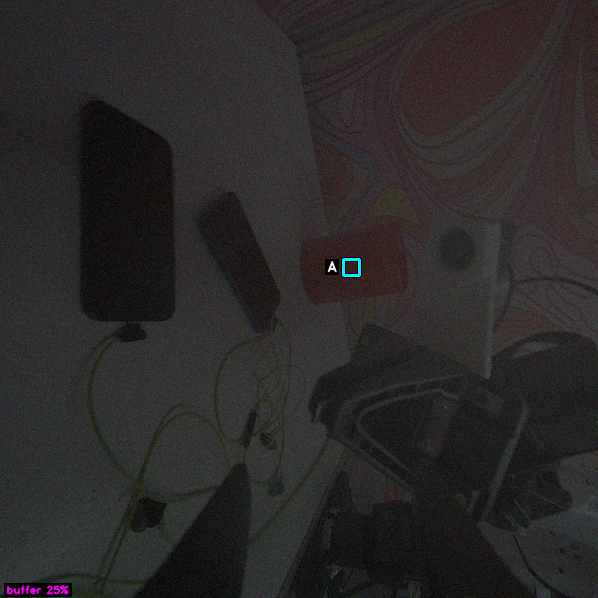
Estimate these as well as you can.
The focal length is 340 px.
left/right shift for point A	3.2 centimeters to the right
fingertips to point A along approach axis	40.3 centimeters
